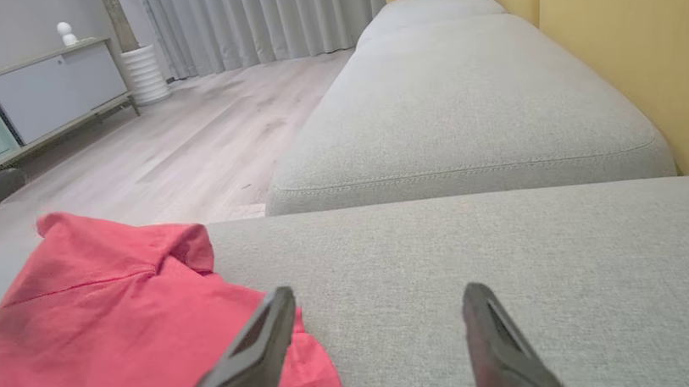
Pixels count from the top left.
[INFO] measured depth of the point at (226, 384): 7.5 centimeters
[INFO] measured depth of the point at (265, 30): 375.4 centimeters
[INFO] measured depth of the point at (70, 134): 297.5 centimeters
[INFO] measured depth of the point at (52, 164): 243.7 centimeters
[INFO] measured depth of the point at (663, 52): 57.4 centimeters
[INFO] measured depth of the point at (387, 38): 130.5 centimeters
